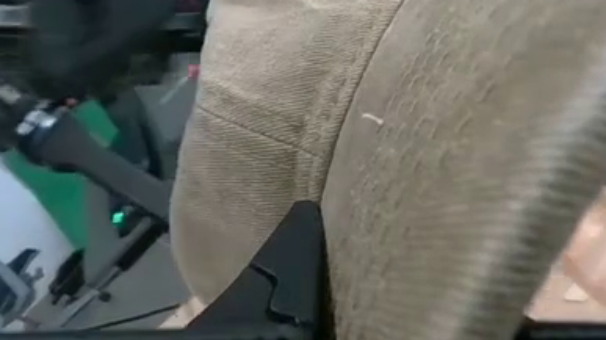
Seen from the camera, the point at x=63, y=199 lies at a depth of 332.6 cm.
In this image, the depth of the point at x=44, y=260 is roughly 322.2 cm.
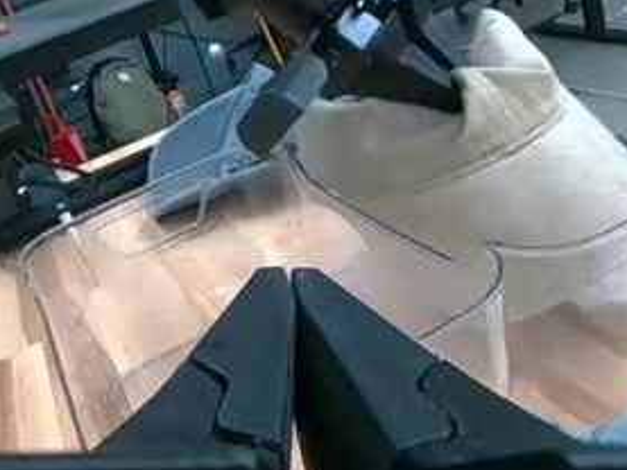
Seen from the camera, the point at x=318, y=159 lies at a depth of 41.3 cm.
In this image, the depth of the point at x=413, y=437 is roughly 6.4 cm.
